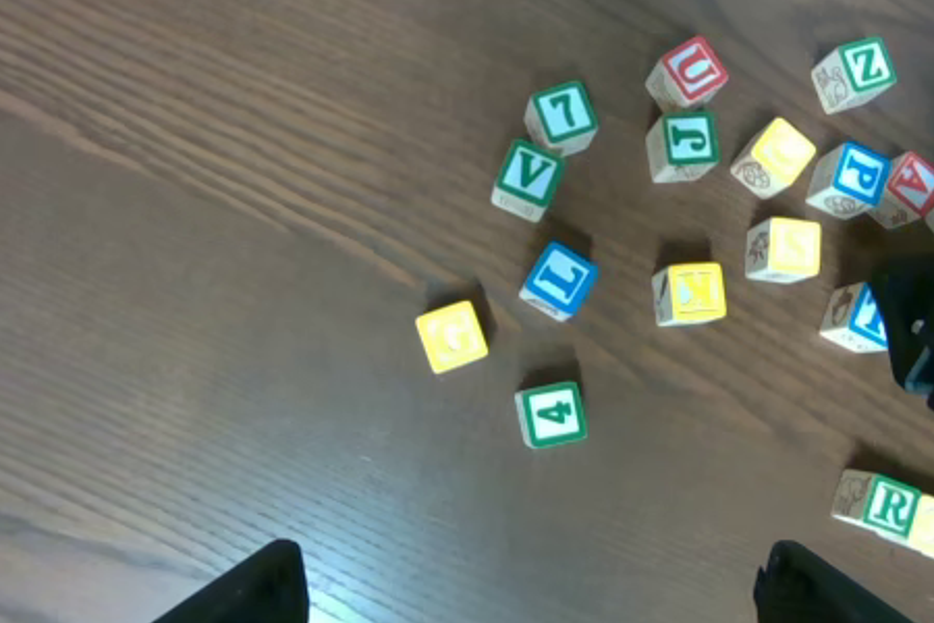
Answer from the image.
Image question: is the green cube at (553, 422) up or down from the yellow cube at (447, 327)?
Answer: Down
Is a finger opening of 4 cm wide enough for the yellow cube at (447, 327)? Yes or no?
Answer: Yes
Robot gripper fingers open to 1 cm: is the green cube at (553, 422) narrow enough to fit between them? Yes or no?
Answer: No
